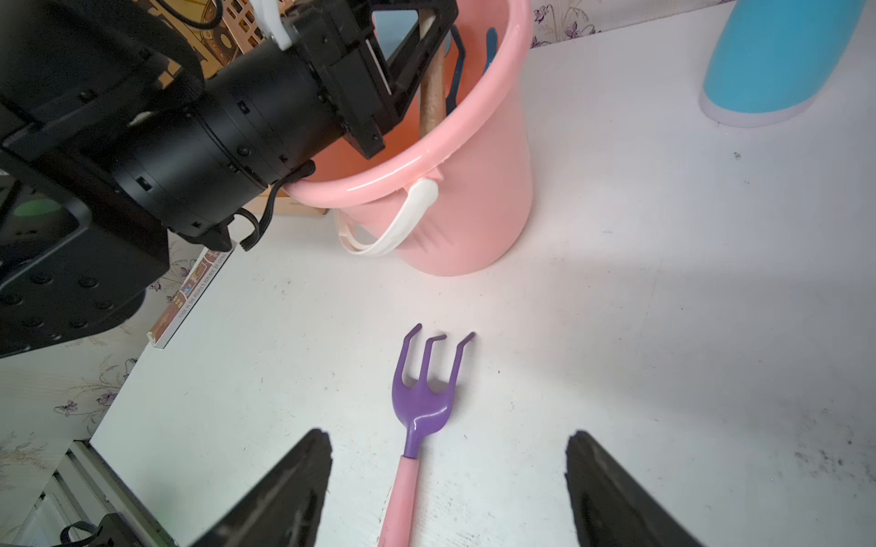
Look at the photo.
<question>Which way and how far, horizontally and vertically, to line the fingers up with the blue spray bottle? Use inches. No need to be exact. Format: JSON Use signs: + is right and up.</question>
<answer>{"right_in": 11, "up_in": 5}</answer>
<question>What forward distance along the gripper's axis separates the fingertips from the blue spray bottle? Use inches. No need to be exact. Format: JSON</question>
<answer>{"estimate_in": 9}</answer>
